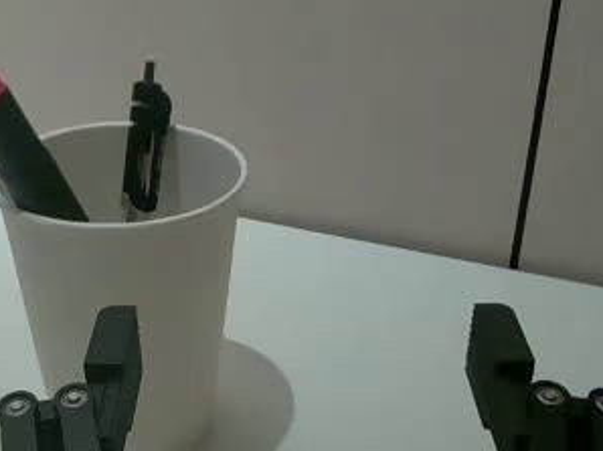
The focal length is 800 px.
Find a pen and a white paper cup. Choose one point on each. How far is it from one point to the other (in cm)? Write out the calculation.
Pen: pixel (29, 170), depth ~ 24.1 cm
White paper cup: pixel (162, 265), depth ~ 24.9 cm
Gap across the image ~ 4.9 cm
Depth gap = 24.9 - 24.1 = 0.8 cm
Distance = sqrt(gap across the image**2 + depth gap**2) = sqrt(4.9**2 + 0.8**2) = 5.0 cm
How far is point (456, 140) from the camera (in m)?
0.427
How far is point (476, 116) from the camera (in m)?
0.418
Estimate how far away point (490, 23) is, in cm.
39.7
